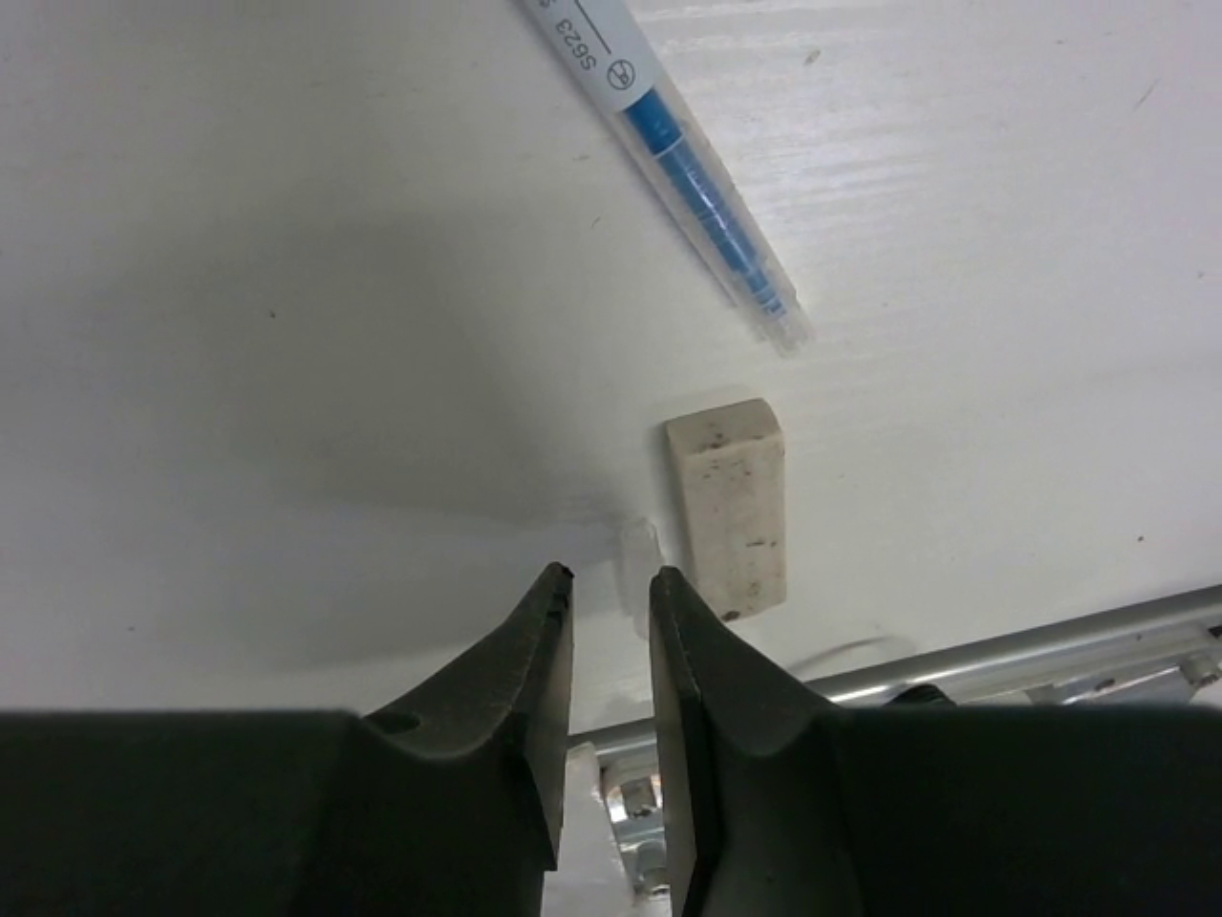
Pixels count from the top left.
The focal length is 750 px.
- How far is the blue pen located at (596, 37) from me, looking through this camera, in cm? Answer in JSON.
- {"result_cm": 9.4}
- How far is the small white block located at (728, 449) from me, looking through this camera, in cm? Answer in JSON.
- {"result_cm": 13.9}
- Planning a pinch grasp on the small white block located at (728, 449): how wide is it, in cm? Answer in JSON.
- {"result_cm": 1.9}
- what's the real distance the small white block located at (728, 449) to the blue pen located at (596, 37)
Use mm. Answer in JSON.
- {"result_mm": 72}
